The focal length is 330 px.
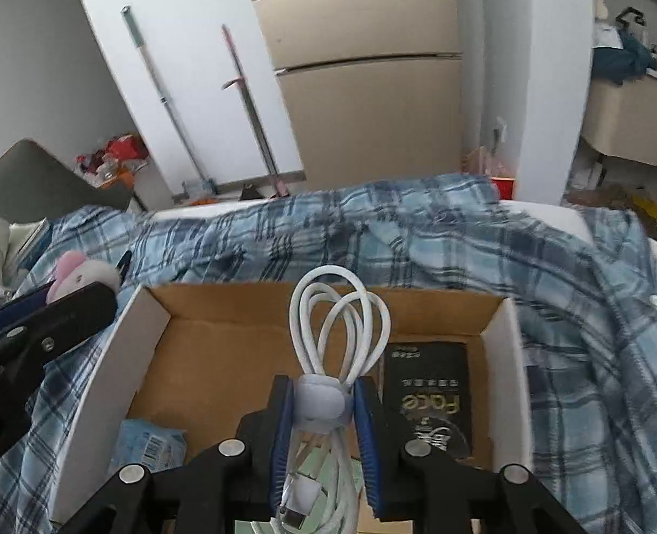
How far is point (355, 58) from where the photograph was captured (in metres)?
0.78

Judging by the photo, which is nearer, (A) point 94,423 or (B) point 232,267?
(A) point 94,423

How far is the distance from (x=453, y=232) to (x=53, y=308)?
24.8cm

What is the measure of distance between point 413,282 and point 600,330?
13.4cm

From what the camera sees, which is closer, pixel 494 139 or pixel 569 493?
pixel 569 493

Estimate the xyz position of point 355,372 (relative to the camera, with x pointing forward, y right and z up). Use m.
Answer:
(0.120, 0.010, -0.039)

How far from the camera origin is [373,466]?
0.07m

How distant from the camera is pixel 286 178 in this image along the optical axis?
5.381 feet

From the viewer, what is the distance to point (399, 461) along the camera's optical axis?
74 millimetres

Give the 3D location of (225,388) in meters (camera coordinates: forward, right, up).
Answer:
(0.189, -0.064, -0.075)

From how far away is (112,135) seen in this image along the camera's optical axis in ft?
8.26

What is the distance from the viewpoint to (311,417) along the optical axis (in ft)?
0.35

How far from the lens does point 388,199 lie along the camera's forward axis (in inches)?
11.17

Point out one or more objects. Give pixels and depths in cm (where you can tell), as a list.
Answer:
- cardboard box (149, 351): 21.0 cm
- blue plaid shirt (605, 318)

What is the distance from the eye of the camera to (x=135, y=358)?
7.74 inches

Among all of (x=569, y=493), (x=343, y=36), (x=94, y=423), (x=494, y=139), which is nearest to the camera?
(x=569, y=493)

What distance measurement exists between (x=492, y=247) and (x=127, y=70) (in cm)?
173.5

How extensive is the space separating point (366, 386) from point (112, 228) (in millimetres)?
359
